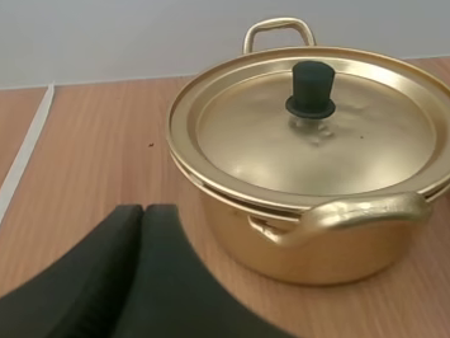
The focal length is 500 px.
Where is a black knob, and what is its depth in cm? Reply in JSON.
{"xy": [313, 78], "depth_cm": 26.7}
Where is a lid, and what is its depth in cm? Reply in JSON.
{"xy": [260, 132], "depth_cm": 27.7}
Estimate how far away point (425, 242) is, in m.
0.294
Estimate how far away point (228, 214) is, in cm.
25.2
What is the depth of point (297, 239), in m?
0.219
